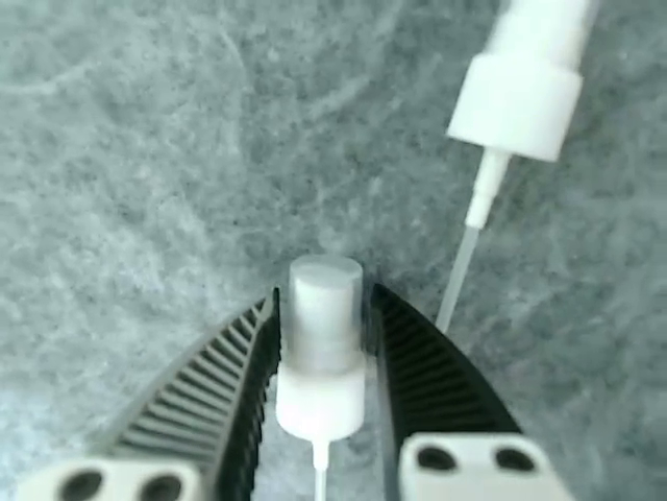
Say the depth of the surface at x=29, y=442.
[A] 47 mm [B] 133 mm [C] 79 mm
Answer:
[B] 133 mm
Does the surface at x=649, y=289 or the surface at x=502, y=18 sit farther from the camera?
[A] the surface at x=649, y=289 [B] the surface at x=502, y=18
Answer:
[A] the surface at x=649, y=289
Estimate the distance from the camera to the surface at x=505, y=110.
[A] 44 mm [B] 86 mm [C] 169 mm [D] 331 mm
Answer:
[B] 86 mm
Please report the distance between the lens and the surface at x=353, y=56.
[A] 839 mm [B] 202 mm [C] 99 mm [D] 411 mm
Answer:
[C] 99 mm
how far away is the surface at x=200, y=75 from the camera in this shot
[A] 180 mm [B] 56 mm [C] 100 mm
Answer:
[C] 100 mm
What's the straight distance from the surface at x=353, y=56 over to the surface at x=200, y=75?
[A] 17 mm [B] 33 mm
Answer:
[B] 33 mm
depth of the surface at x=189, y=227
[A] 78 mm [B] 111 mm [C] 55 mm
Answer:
[B] 111 mm
